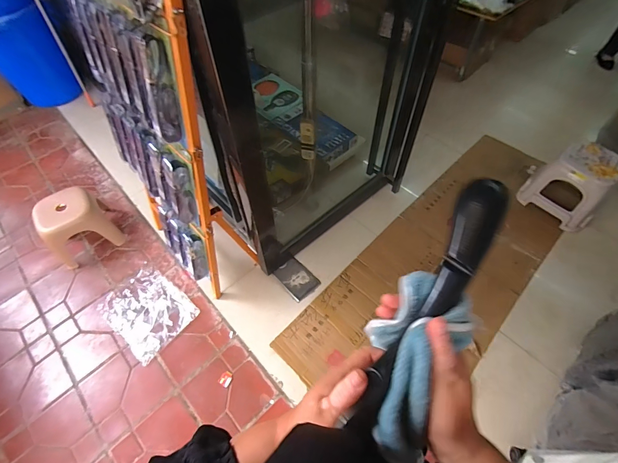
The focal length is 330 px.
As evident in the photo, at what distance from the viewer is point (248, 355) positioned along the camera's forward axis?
132.9cm

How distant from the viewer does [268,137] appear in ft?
5.464

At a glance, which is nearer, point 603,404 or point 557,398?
point 603,404

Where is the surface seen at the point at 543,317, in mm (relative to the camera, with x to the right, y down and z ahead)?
(928, 341, 1289)

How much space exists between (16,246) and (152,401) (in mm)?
1068

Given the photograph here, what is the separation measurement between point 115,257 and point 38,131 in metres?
1.170

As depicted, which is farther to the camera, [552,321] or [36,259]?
[36,259]

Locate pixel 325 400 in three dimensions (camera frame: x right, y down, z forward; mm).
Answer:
(16, 163, 313)

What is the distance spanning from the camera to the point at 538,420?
101.9 centimetres

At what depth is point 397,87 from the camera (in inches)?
49.87

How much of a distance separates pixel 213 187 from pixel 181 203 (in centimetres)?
49.3

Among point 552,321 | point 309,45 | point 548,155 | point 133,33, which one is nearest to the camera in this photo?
point 133,33

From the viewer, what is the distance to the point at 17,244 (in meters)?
1.603

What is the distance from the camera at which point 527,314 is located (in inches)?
50.64

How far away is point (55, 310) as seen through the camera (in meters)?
1.442

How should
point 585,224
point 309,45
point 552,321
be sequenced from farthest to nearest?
point 585,224
point 552,321
point 309,45

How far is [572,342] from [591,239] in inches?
19.21

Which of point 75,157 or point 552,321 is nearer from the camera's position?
point 552,321

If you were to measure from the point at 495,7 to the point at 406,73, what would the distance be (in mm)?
942

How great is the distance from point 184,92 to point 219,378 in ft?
3.461

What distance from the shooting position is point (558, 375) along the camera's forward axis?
1.182 metres

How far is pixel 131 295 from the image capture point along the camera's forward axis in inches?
58.59

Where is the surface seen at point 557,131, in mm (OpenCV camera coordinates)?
(1597, -645, 2097)
